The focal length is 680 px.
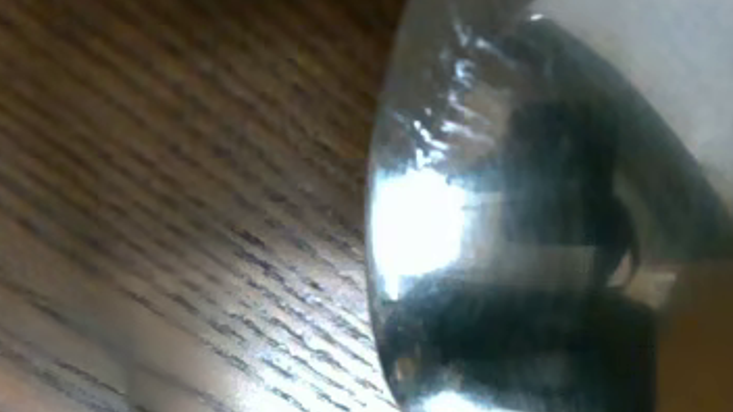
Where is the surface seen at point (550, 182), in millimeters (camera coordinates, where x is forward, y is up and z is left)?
(67, 2, -18)

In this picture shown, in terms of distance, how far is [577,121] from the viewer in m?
0.07

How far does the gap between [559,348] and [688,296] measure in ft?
0.05

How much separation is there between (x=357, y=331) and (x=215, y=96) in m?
0.03

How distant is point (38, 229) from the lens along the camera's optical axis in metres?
0.07

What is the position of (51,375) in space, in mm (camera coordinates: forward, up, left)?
(84, -22, 40)

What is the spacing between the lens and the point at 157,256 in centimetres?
7.7

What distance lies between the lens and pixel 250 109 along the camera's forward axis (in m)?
0.07

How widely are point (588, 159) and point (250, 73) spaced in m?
0.03

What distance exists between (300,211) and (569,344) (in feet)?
0.11

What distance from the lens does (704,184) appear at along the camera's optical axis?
0.07 m

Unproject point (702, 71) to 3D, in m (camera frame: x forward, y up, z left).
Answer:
(0.063, 0.012, -0.031)

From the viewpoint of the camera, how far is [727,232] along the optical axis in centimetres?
6.9

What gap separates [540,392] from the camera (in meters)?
0.08

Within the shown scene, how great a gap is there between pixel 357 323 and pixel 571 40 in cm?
3.9

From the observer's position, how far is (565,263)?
0.07m

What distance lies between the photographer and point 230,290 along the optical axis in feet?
0.26
